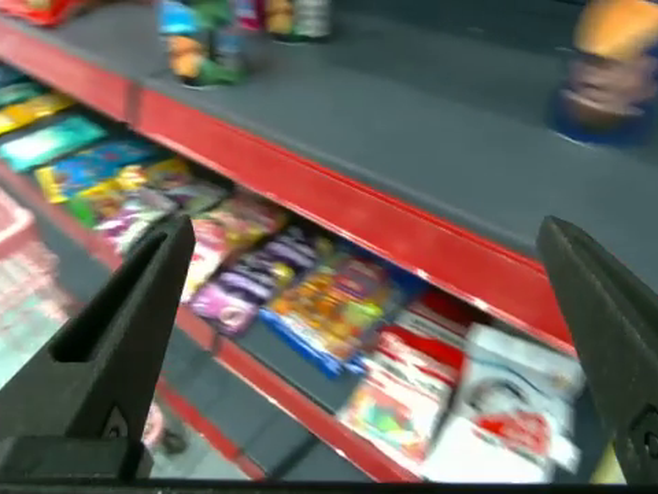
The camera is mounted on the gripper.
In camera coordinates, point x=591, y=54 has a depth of 0.308 m.
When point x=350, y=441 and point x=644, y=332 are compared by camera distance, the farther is point x=350, y=441.
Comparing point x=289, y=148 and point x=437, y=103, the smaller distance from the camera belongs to point x=289, y=148.
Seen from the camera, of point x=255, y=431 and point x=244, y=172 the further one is point x=255, y=431.
